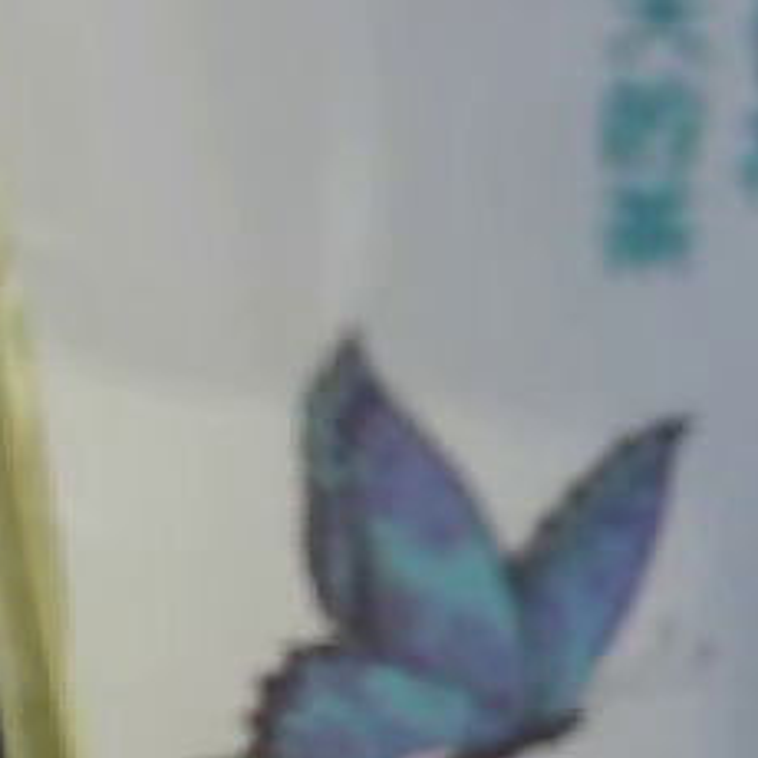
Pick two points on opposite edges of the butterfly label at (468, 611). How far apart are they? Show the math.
Physical size: about 1.1 cm
Edge pixels: (306, 560), (602, 653)
Size in the image = sqrt((602 - 306)^2 + (653 - 560)^2) = 310 px
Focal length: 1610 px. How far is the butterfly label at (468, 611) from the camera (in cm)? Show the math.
Depth = focal length * physical size / size in the image = 1610 * 1.1 / 310 = 5.7 cm
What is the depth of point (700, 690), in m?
0.061
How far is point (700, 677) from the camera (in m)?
0.061
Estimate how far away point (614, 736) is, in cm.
6.2
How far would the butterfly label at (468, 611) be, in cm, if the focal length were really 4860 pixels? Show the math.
Depth = focal length * physical size / size in the image = 4860 * 1.1 / 310 = 17.2 cm
